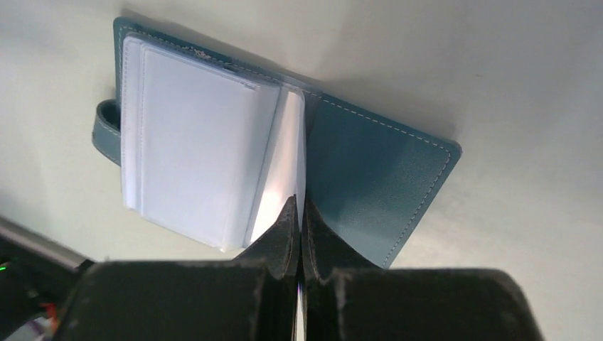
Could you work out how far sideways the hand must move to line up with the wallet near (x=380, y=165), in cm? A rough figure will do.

Roughly 3 centimetres right for the wallet near (x=380, y=165).

